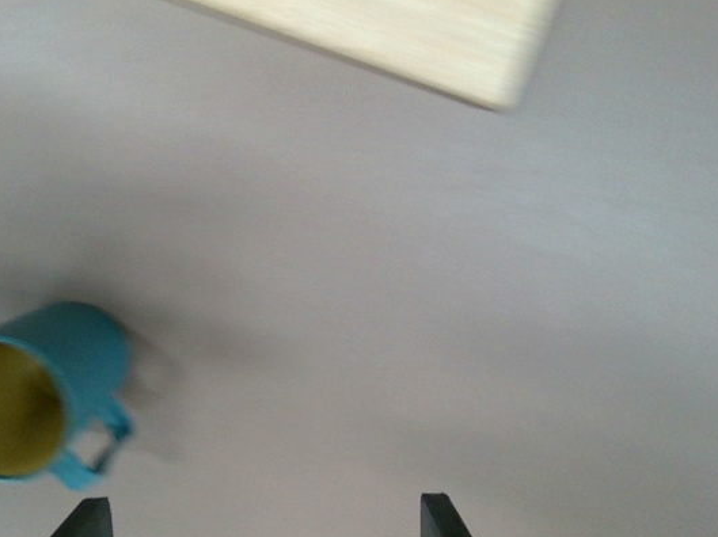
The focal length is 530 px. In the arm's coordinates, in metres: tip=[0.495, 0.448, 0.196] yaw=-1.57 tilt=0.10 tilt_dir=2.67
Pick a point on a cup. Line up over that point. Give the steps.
Cup: at (14, 389)
Going straight down, the gripper lands at: (296, 343)
Offset right in the image ≈ -0.174 m
Offset up in the image ≈ -0.018 m
Image right, in the arm's axes = (cos(yaw), sin(yaw)) = (cos(-1.57), sin(-1.57)) = (0.001, -1.000)
Image up, in the arm's axes = (-sin(yaw), cos(yaw)) = (1.000, 0.001)
Move = offset right × image right + offset up × image up = -0.174 × (0.001, -1.000) + (-0.018) × (1.000, 0.001) = (-0.018, 0.174) m
Goal = tip + move = (0.495, 0.448) + (-0.018, 0.174) = (0.477, 0.622) m
Distance to move = √((-0.018)² + 0.174²) = 0.175 m
Lined up before the move (within 0.02 m)? 0.175 ≥ 0.02, so no
